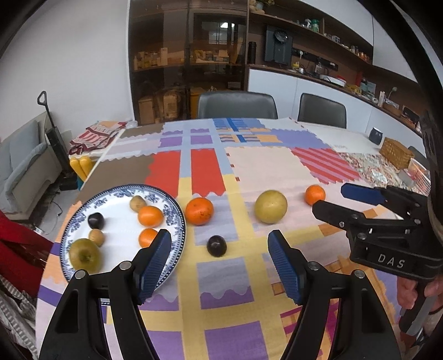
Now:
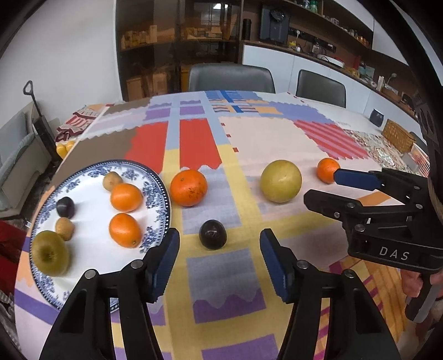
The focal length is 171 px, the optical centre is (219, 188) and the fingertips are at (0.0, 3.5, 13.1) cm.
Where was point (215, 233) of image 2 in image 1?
[218, 244]
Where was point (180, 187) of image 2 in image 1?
[193, 210]
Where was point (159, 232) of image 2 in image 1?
[177, 243]
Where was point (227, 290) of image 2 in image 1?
[226, 286]
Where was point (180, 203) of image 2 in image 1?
[192, 222]
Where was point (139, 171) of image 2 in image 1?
[159, 195]
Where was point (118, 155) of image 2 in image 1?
[139, 179]
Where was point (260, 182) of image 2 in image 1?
[255, 207]
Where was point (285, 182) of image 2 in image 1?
[273, 208]
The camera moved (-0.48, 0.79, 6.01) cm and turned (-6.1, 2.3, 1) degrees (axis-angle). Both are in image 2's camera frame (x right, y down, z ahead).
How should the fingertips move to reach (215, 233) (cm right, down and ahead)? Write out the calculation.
Match in image 1: (218, 244)
Lens distortion: small
With the camera's turn undone = (218, 244) rotated by (6.1, -2.3, -1) degrees = (212, 225)
Disparity in y = 225 − 233 = -8 px, too small to triangulate
Depth by eye ≈ 14.4 cm
Right of the camera = (x − centre x) × depth / focal length = (215 − 219) × 14.4 / 171 = -0.3 cm
Down from the camera = (y − centre y) × depth / focal length = (233 − 188) × 14.4 / 171 = 3.8 cm
Offset = (right, down, depth) − fingertips = (-0.3, 3.8, 14.4) − (0.0, 3.5, 13.1) = (-0.3, 0.3, 1.3) cm
Between the fingers? maybe
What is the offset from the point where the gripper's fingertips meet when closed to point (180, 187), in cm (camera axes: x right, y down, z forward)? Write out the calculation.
Match in image 1: (193, 210)
Lens distortion: small
With the camera's turn undone = (193, 210) rotated by (6.1, -2.3, -1) degrees = (186, 192)
Disparity in x = 186 − 180 = 6 px, too small to triangulate
Depth by eye ≈ 16.8 cm
Right of the camera = (x − centre x) × depth / focal length = (180 − 219) × 16.8 / 171 = -3.8 cm
Down from the camera = (y − centre y) × depth / focal length = (187 − 188) × 16.8 / 171 = -0.1 cm
Offset = (right, down, depth) − fingertips = (-3.8, -0.1, 16.8) − (0.0, 3.5, 13.1) = (-3.8, -3.6, 3.7) cm
Between the fingers? no
